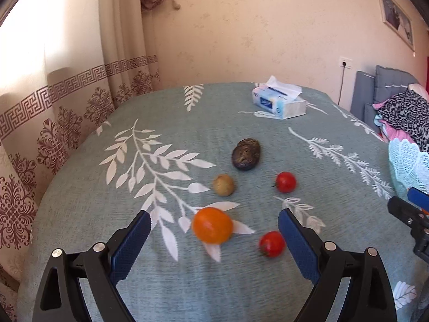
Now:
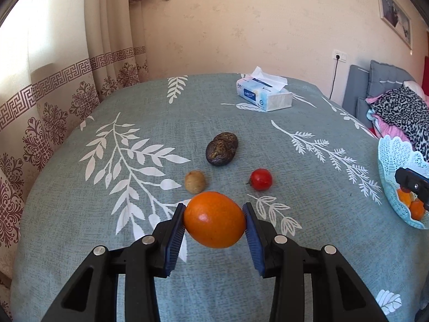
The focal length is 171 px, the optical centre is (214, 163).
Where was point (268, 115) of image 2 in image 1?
[285, 122]
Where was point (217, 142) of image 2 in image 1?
[242, 147]
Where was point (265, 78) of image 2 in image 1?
[280, 87]
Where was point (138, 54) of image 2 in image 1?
[150, 63]
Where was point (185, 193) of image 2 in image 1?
[214, 196]
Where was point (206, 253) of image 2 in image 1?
[240, 253]
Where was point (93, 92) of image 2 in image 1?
[108, 99]
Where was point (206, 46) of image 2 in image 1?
[217, 56]
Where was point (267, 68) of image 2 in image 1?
[276, 77]
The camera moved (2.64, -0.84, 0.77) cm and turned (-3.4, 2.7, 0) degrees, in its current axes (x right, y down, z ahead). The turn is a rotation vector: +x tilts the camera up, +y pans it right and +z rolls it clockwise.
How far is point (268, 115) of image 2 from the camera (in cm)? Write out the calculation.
Same point in image 1: (285, 122)
Lens distortion: too large to triangulate
Depth ~ 35.0 cm
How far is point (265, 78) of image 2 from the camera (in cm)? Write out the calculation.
Same point in image 1: (280, 87)
Lens distortion: too large to triangulate
Depth ~ 38.7 cm
